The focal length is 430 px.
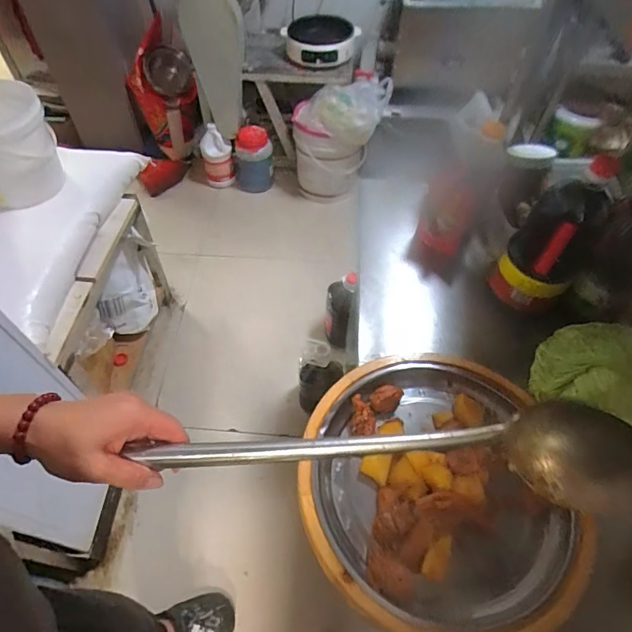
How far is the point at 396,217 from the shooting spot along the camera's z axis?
90.8 centimetres

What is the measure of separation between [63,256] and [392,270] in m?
0.908

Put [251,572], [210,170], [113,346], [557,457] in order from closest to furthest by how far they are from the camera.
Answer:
[557,457] < [251,572] < [113,346] < [210,170]

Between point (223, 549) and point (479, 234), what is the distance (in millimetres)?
1160

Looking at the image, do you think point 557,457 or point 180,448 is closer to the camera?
point 180,448

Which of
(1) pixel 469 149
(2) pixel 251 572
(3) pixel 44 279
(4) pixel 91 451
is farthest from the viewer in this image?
(2) pixel 251 572

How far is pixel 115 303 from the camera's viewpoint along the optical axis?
61.14 inches

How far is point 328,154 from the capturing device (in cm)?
202.0

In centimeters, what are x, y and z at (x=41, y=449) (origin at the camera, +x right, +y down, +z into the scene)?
(-21.4, 10.4, 32.7)

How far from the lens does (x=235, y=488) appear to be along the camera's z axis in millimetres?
1409

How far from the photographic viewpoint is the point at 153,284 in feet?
5.864

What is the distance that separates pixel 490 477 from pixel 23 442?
525mm

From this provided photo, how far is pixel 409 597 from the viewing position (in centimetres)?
50.9

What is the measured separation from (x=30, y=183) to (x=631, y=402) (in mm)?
1516

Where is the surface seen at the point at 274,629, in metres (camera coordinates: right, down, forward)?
(-0.117, 0.876, 1.209)

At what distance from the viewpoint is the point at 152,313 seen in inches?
68.42

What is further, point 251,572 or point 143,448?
point 251,572

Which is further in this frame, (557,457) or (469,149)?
(469,149)

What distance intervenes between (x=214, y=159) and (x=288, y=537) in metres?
1.920

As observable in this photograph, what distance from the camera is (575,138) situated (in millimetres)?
2062

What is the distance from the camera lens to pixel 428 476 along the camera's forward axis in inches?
22.71

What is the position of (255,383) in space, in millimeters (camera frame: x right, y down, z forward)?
(-271, 299, 1909)

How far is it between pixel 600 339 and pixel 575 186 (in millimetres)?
218
